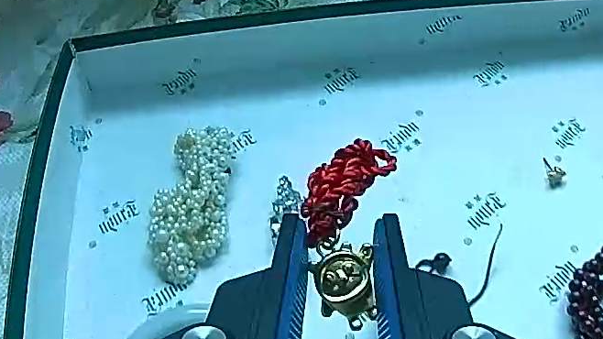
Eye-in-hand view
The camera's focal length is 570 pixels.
A grasp on the pearl brooch seen at 185,224 requires a jaw opening of about 3.0 cm.
The depth of the white shallow box seen at 480,87 is 26.2 cm.
